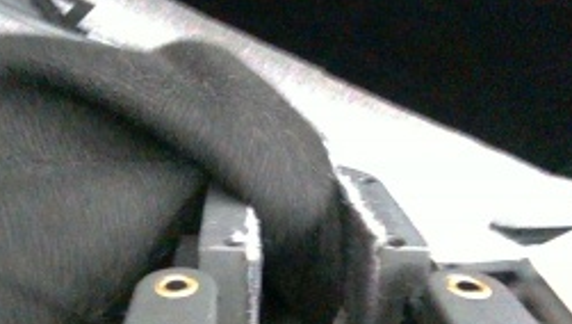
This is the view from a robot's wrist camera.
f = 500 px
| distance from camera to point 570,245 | 0.27 m. |
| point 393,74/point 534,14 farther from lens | Point 393,74. |
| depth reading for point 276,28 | 1.31 m. |
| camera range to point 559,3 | 1.10 m. |
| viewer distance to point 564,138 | 1.34 m. |
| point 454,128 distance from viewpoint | 1.41 m. |
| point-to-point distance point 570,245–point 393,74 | 1.11 m. |
